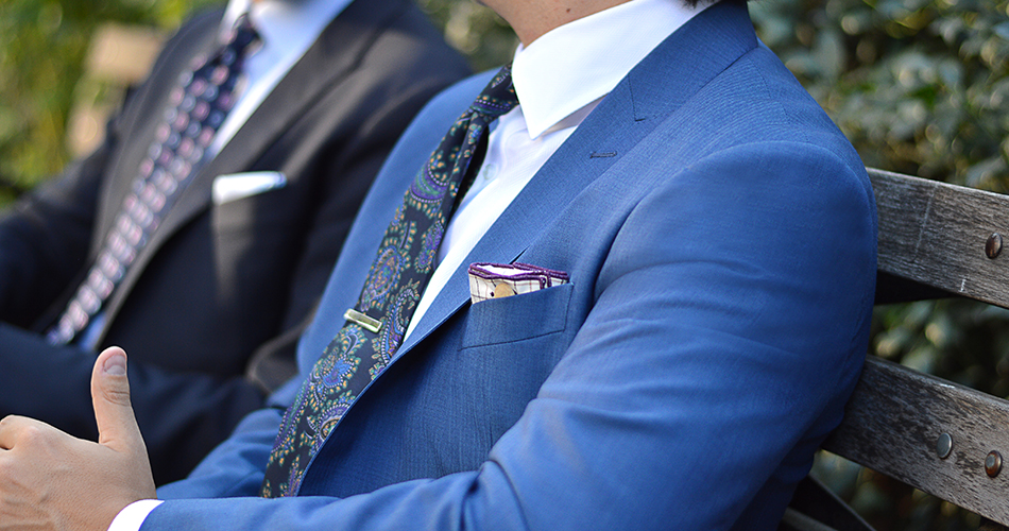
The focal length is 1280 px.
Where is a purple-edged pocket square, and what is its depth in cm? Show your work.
Location: (510, 279)
Edge pixels: (469, 283), (567, 276)
Apparent size = √((567 − 469)² + (283 − 276)²) = 98 px
Actual size ≈ 9.1 cm
Depth = focal length × actual size / apparent size = 1280 × 9.1 / 98 = 118.9 cm
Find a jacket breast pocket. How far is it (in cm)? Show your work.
Location: (518, 317)
Edge pixels: (463, 336), (569, 302)
Apparent size = √((569 − 463)² + (336 − 302)²) = 111 px
Actual size ≈ 10.4 cm
Depth = focal length × actual size / apparent size = 1280 × 10.4 / 111 = 119.9 cm
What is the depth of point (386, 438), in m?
1.289
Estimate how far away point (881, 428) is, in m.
1.321
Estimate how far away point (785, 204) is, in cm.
110.7
